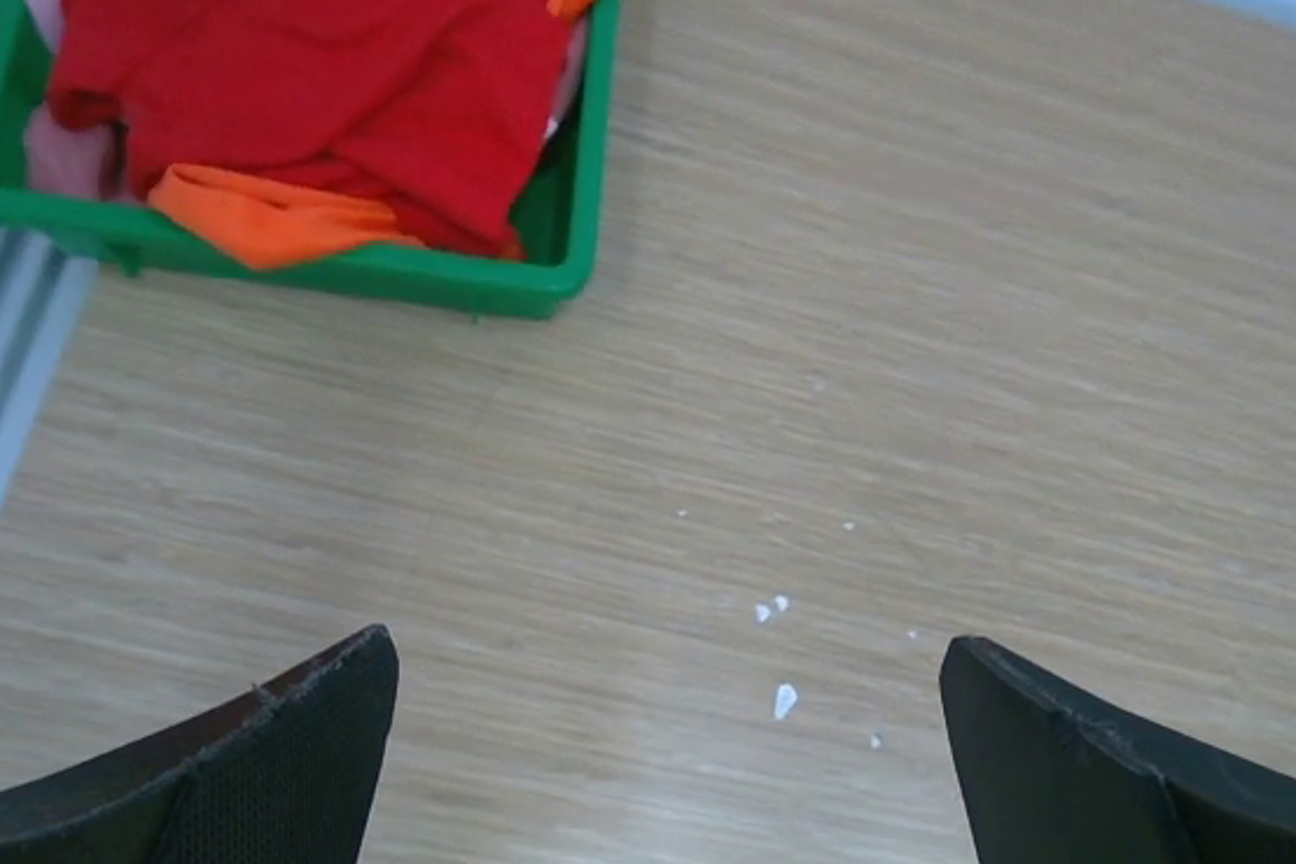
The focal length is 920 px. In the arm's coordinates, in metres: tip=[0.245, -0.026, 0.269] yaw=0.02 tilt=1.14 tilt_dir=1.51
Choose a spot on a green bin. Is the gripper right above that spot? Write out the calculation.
Green bin: pixel (559, 211)
Spot straight below the gripper: (582, 736)
Gap right in the image ≈ -0.019 m
Gap up in the image ≈ 0.232 m
Image right, in the arm's axes = (cos(yaw), sin(yaw)) = (cos(0.02), sin(0.02)) = (1.000, 0.020)
Image up, in the arm's axes = (-sin(yaw), cos(yaw)) = (-0.020, 1.000)
Move = gap right × image right + gap up × image up = -0.019 × (1.000, 0.020) + 0.232 × (-0.020, 1.000) = (-0.024, 0.232) m
New position = tip + move = (0.245, -0.026) + (-0.024, 0.232) = (0.221, 0.206) m
Length of the move = √((-0.024)² + 0.232²) = 0.233 m
Lined up (within 0.02 m)? 0.233 ≥ 0.02, so no
